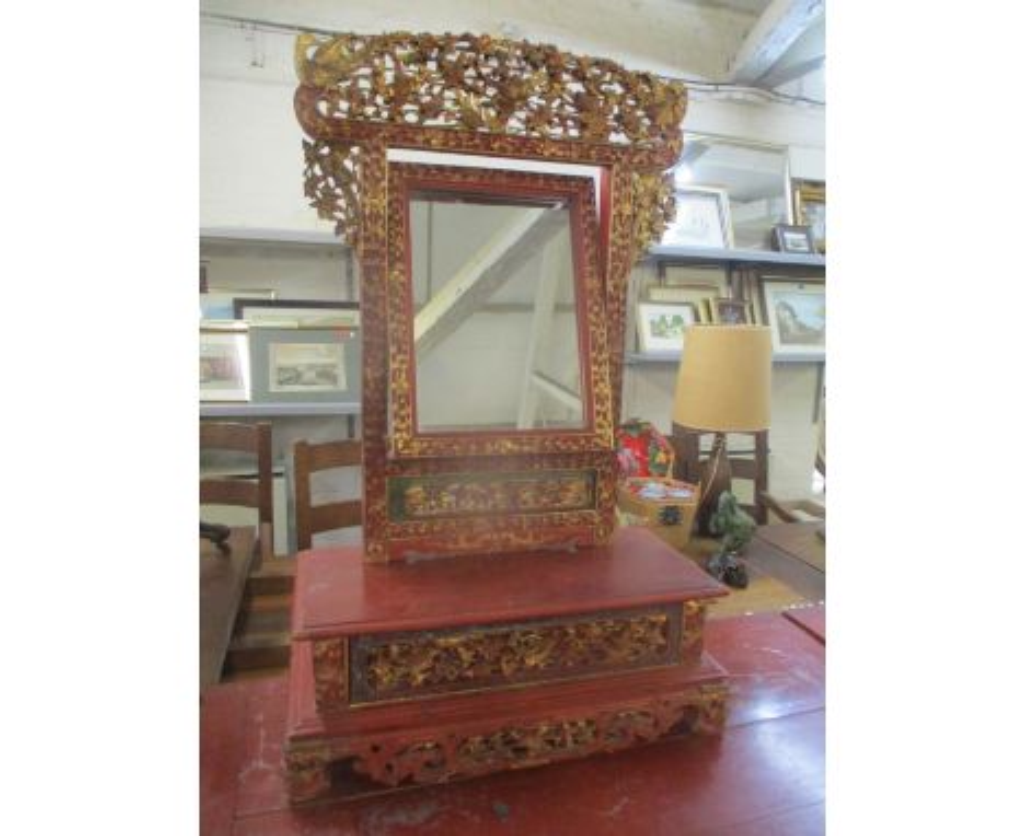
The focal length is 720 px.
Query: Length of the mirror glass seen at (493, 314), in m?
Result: 0.314 metres.
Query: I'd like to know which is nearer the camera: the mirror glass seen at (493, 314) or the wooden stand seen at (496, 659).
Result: The wooden stand.
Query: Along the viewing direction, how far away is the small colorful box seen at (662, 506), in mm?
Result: 1603 millimetres.
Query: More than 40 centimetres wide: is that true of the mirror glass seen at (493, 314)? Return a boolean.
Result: False
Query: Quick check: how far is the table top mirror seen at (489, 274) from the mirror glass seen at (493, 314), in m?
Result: 0.056 metres.
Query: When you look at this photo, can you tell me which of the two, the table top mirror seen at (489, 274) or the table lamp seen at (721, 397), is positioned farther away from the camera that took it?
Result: The table lamp.
